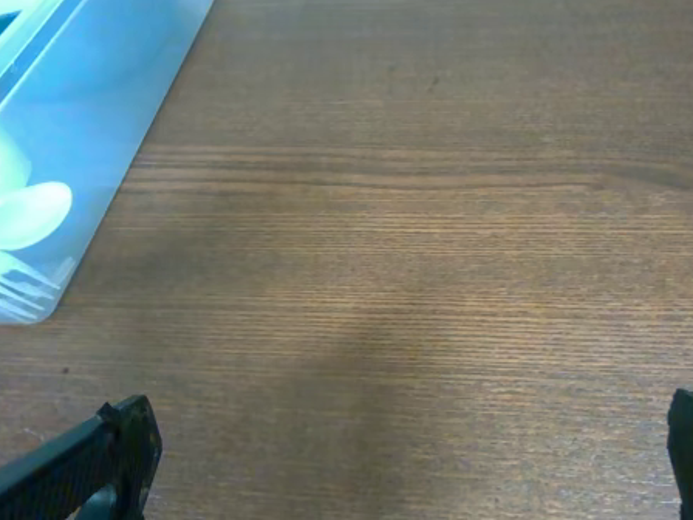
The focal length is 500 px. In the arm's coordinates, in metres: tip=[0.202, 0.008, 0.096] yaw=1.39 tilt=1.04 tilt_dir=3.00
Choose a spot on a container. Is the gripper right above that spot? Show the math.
Container: at (129, 90)
Where the gripper would land: (414, 502)
Error right in the picture ≈ -0.156 m
Error up in the picture ≈ 0.199 m
Picture right, in the arm's axes = (cos(yaw), sin(yaw)) = (cos(1.39), sin(1.39)) = (0.180, 0.984)
Picture up, in the arm's axes = (-sin(yaw), cos(yaw)) = (-0.984, 0.180)
Move = error right * picture right + error up * picture up = -0.156 * (0.180, 0.984) + 0.199 * (-0.984, 0.180) = (-0.224, -0.118) m
New position = tip + move = (0.202, 0.008) + (-0.224, -0.118) = (-0.022, -0.110) m
Distance to move = sqrt((-0.224)^2 + (-0.118)^2) = 0.253 m
Lined up (within 0.02 m)? 0.253 >= 0.02, so no
